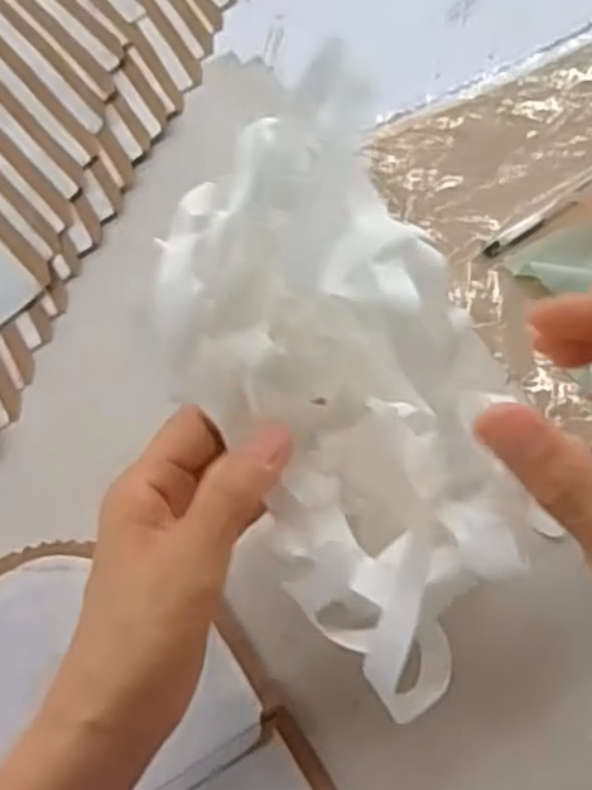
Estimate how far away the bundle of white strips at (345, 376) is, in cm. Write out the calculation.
Endpoints: (191, 187), (440, 696)
Real size ≈ 19.2 cm
Size in pixels = sqrt((440 - 191)^2 + (696 - 187)^2) = 567 px
Focal length ≈ 880 px
Distance = focal length * real size / size in pixels = 880 * 19.2 / 567 = 29.8 cm
